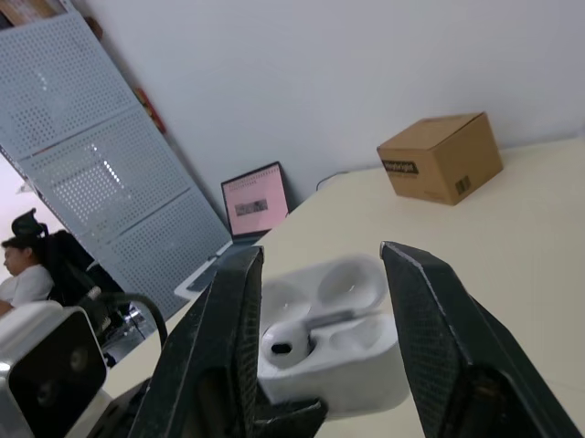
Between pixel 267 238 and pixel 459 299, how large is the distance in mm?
708

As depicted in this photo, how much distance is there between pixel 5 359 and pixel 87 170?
47.69 inches

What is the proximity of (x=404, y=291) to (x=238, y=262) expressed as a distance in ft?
0.132

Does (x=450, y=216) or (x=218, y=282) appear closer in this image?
(x=218, y=282)

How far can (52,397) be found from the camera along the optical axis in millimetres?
127

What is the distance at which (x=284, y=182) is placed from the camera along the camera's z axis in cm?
103.0

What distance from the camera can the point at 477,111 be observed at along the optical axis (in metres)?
0.594

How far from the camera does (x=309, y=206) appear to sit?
0.802 metres

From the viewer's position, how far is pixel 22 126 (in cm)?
104.9

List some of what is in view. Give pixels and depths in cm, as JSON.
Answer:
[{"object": "open case", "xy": [338, 350], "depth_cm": 11.4}]

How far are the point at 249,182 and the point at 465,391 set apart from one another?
1.084 meters

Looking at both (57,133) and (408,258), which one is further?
(57,133)

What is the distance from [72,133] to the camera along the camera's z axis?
1.122m

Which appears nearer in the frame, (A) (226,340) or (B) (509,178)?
(A) (226,340)

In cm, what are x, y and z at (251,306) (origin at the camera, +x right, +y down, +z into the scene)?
(-0.9, 1.9, 7.6)

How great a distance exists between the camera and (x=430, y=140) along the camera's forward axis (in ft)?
1.667

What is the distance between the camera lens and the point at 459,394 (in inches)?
2.40

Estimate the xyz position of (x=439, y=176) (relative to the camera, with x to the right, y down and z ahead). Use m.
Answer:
(0.203, -0.061, 0.498)
